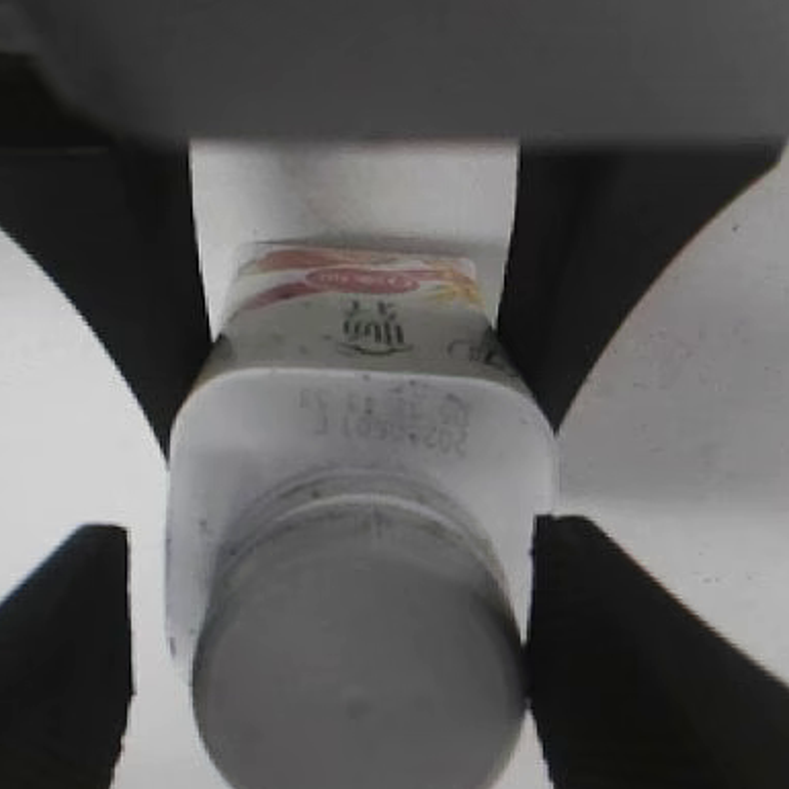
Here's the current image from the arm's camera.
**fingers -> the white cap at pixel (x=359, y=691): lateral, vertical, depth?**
Right by 0.3 centimeters, down by 0.7 centimeters, back by 0.9 centimeters.

